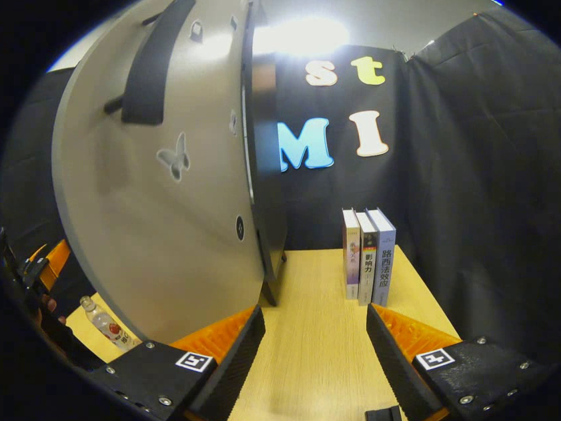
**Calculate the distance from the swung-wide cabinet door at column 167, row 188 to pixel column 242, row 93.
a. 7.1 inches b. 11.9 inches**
b. 11.9 inches

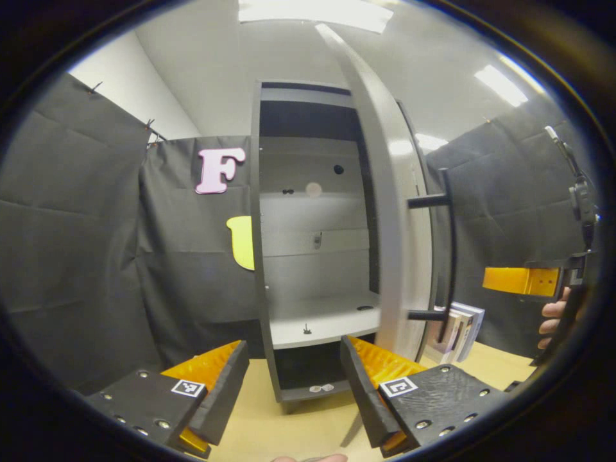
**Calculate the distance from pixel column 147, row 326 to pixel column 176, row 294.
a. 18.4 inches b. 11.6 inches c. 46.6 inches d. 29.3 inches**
b. 11.6 inches

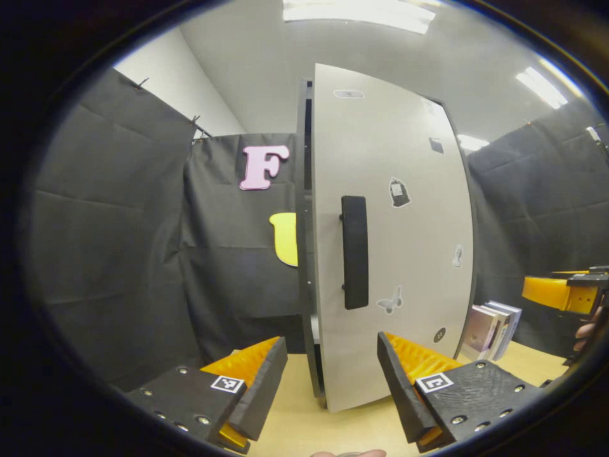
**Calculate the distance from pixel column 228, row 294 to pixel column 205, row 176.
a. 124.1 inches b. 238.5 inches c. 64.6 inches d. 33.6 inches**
d. 33.6 inches

